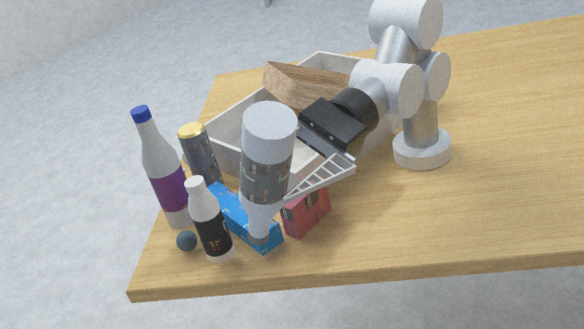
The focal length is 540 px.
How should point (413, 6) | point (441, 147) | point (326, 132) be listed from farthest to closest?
1. point (441, 147)
2. point (413, 6)
3. point (326, 132)

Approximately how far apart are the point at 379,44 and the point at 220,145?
0.37m

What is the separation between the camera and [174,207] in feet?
3.07

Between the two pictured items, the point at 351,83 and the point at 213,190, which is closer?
the point at 351,83

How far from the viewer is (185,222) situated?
0.96 m

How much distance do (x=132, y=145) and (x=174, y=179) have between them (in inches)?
74.61

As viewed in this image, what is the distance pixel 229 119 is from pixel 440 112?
0.44 meters

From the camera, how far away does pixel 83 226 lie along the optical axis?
2.21 meters

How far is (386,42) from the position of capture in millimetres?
812

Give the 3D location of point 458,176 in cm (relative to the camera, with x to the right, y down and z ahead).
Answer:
(28.5, 2.1, 92.6)

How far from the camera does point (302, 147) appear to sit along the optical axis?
3.603 ft

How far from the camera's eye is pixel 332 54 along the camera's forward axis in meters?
1.27

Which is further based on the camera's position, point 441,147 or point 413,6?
point 441,147

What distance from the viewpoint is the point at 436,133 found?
37.44 inches

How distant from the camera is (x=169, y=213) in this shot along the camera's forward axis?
3.107 feet

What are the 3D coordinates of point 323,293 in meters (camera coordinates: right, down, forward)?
(0.096, 0.394, 1.651)

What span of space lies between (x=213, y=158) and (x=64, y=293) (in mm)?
1197
